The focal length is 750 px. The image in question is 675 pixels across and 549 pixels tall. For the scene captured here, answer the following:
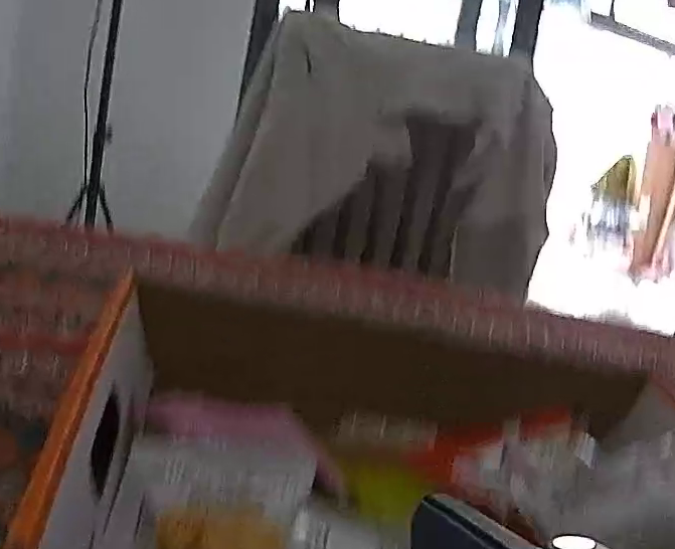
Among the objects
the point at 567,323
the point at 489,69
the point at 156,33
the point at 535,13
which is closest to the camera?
the point at 567,323

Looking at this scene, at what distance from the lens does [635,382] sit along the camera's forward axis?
44.8 centimetres

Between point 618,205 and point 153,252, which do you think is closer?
point 153,252

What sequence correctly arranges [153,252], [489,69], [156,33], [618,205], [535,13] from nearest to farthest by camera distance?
[153,252], [489,69], [156,33], [535,13], [618,205]

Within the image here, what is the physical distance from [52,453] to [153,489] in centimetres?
3.5

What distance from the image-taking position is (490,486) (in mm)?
324

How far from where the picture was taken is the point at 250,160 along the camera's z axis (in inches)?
47.24

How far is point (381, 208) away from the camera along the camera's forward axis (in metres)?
1.250

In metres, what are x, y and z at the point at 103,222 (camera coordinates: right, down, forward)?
(-0.573, -0.131, 1.789)

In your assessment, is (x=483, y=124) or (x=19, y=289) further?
(x=483, y=124)

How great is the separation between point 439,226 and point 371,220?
0.116 metres

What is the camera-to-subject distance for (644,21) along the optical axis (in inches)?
143.81

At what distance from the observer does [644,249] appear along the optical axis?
3.974 metres

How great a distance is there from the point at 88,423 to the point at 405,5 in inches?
78.62

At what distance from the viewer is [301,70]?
118.2cm

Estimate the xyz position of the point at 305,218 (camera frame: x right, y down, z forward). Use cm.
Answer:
(-5.1, -9.1, 122.5)

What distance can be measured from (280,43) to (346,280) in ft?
2.095

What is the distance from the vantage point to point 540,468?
337 mm

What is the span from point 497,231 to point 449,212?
0.287 feet

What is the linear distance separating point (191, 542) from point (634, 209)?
412.9 cm

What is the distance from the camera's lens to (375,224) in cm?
126.1

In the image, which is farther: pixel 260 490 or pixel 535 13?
pixel 535 13

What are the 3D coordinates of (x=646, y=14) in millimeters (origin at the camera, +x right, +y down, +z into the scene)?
(1709, -1374, 3640)
